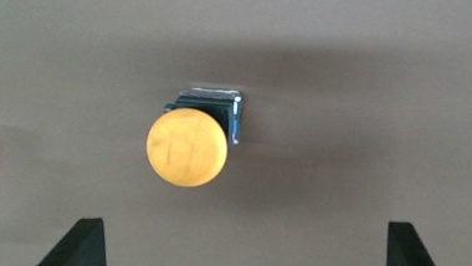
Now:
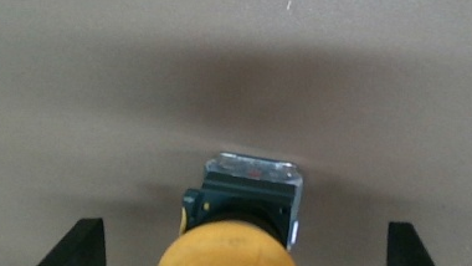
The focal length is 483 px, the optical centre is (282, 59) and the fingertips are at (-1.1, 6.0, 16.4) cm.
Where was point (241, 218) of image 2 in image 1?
[193, 109]
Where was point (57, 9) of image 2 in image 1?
[77, 5]
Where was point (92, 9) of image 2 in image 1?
[99, 3]
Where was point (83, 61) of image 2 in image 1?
[97, 37]
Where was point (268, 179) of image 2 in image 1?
[217, 97]
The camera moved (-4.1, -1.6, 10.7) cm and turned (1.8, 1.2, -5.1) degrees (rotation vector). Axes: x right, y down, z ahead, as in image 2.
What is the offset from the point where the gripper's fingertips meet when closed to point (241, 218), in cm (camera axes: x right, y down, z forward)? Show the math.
Same point in image 1: (193, 109)
Lens distortion: small
With the camera's turn undone = (193, 109) rotated by (-1.8, -1.2, 5.1) degrees = (177, 116)
Shift in y = 116 - 218 = -102 px
Pixels from centre = 116 - 59 = 57 px
Depth = (focal length * move down - pixels from centre * move ahead) / shift = (483 * (-1.6) - 57 * 10.7) / (-102) = (-772.8 - 609.9) / (-102) = -1382.7 / (-102) = 13.6 cm
Right of the camera = (x - centre x) * depth / focal length = (241 - 282) * 13.6 / 483 = -1.2 cm
Down from the camera = (y - centre y) * depth / focal length = (218 - 59) * 13.6 / 483 = 4.5 cm
From the fingertips = (right, down, depth) - fingertips = (-1.2, 4.5, 13.6) - (-1.1, 6.0, 16.4) = (-0.1, -1.5, -2.8) cm
Would closing now pinch that exact spot? no
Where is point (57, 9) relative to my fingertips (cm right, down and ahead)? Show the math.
Same point in image 1: (77, 5)
Lens distortion: small
With the camera's turn undone = (77, 5) rotated by (-1.8, -1.2, 5.1) degrees = (71, 1)
Shift in x = 71 - 57 = 14 px
Pixels from centre = 71 - 282 = -211 px
Depth = (focal length * move right - pixels from centre * move ahead) / shift = (483 * (-4.1) - (-211) * 10.7) / 14 = (-1980.3 - (-2257.7)) / 14 = 277.4 / 14 = 19.8 cm
Right of the camera = (x - centre x) * depth / focal length = (57 - 282) * 19.8 / 483 = -9.2 cm
Down from the camera = (y - centre y) * depth / focal length = (9 - 59) * 19.8 / 483 = -2.0 cm
From the fingertips = (right, down, depth) - fingertips = (-9.2, -2.0, 19.8) - (-1.1, 6.0, 16.4) = (-8.1, -8.0, 3.4) cm
Would closing now pinch that exact spot? no
